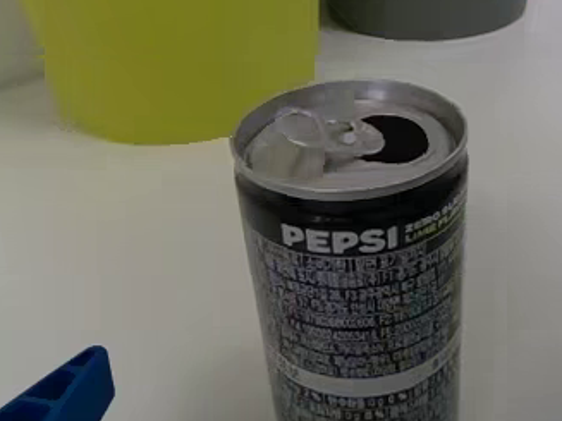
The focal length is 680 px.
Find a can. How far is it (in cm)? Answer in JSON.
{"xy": [353, 227], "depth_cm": 13.2}
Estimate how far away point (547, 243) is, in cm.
27.6
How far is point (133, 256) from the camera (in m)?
0.283
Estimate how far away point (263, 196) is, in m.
0.136
